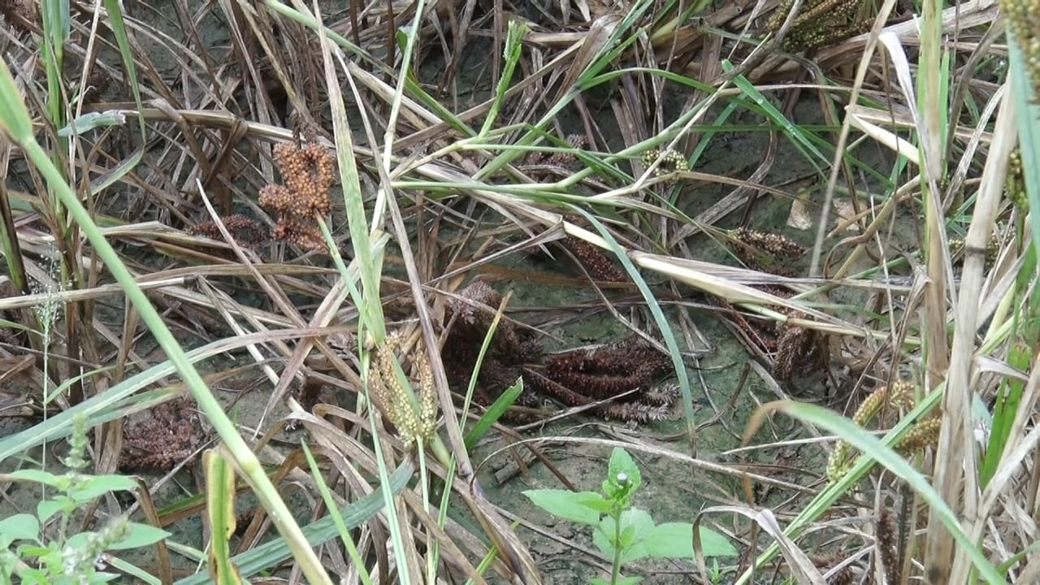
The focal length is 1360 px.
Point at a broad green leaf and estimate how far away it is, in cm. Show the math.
Pixel: (684, 543)
Edge pixels: (646, 539), (735, 548)
Apparent span = sqrt((735 - 646)^2 + (548 - 539)^2) = 89 px
Physical span: about 4.8 cm
Distance = focal length * physical span / apparent span = 1360 * 4.8 / 89 = 73.3 cm
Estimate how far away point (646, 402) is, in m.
1.061
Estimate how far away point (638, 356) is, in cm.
108.9
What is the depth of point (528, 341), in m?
1.102
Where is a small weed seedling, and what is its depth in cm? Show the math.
Pixel: (627, 522)
Edge pixels: (526, 491), (734, 556)
Apparent span = sqrt((734 - 526)^2 + (556 - 491)^2) = 218 px
Physical span: about 11.6 cm
Distance = focal length * physical span / apparent span = 1360 * 11.6 / 218 = 72.4 cm
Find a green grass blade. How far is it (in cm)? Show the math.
Pixel: (895, 469)
Edge pixels: (777, 402), (1006, 581)
Apparent span = sqrt((1006 - 777)^2 + (581 - 402)^2) = 291 px
Physical span: about 12.5 cm
Distance = focal length * physical span / apparent span = 1360 * 12.5 / 291 = 58.4 cm
